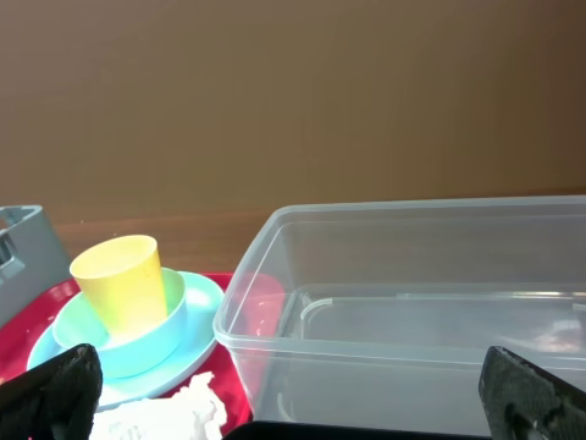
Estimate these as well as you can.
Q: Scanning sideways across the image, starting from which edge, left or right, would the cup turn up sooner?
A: left
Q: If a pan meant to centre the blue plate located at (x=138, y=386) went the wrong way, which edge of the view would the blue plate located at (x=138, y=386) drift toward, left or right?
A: left
